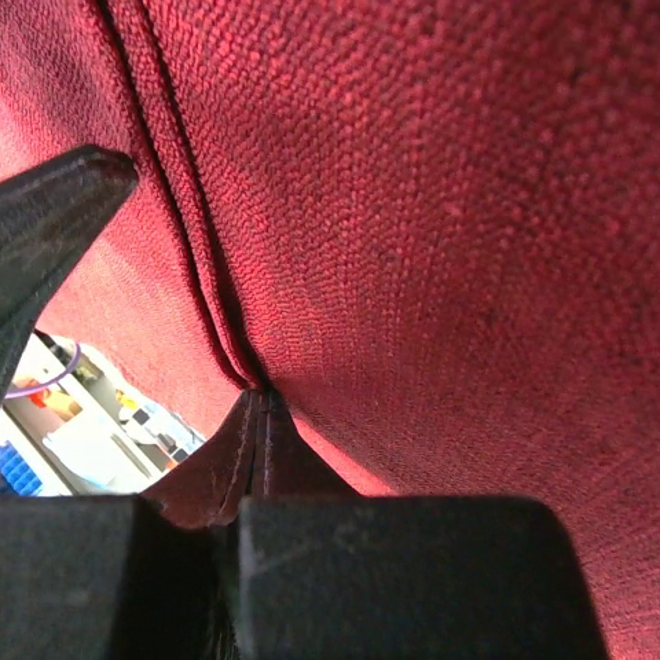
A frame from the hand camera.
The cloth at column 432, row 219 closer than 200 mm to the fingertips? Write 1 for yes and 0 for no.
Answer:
1
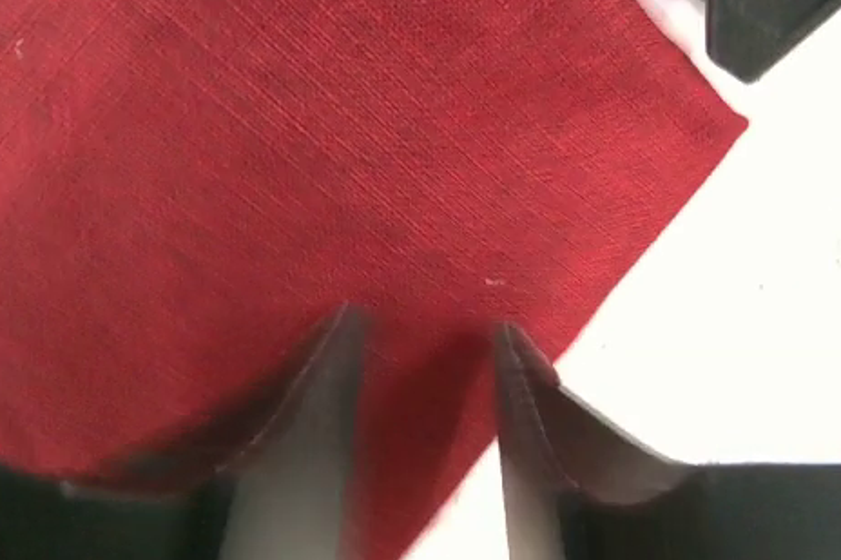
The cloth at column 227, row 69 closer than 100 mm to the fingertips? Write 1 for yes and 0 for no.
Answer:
1
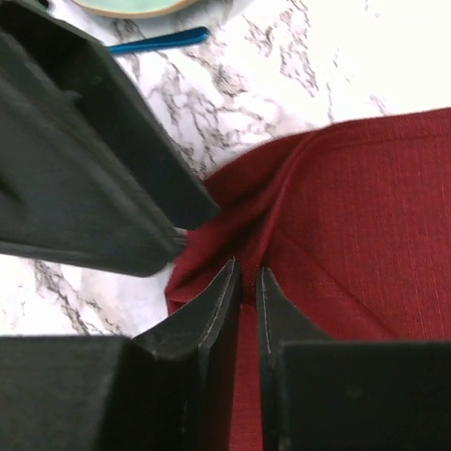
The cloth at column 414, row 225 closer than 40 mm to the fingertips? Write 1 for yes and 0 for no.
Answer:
0
